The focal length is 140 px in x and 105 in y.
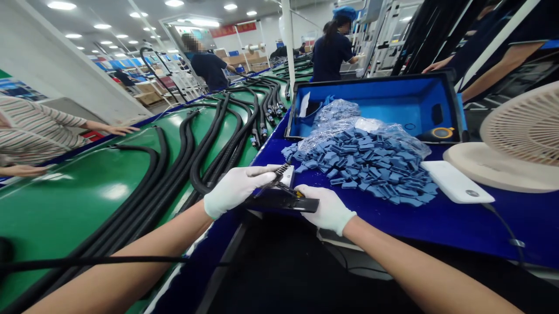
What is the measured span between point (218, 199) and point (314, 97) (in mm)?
799

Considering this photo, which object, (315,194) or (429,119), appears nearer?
(315,194)

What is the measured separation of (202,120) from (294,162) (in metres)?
1.126

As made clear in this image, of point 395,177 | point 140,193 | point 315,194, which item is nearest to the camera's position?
point 315,194

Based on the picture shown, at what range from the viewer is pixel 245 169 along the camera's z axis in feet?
0.952

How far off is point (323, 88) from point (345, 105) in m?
0.223

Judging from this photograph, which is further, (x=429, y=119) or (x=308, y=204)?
(x=429, y=119)

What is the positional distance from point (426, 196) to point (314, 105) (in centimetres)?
70.9

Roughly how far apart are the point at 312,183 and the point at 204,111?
1536 mm

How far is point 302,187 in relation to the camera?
31.6 cm

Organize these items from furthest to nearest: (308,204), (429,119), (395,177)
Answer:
(429,119) → (395,177) → (308,204)

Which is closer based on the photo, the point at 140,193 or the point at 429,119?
the point at 140,193

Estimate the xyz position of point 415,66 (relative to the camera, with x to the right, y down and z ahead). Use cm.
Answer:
(132.0, -119.7, 137.0)

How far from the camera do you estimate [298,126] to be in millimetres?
787

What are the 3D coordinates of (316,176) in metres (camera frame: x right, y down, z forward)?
(0.106, 0.085, 0.437)

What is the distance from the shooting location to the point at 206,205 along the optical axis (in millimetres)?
241

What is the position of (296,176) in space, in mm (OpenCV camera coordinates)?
(44, 86, 457)

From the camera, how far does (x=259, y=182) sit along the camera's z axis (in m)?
0.275

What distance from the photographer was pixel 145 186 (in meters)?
0.563

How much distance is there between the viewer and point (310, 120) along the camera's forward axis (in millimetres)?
751

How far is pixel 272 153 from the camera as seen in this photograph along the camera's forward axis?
568 mm

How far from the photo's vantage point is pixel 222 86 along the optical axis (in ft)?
7.106

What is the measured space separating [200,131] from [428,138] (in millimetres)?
1223
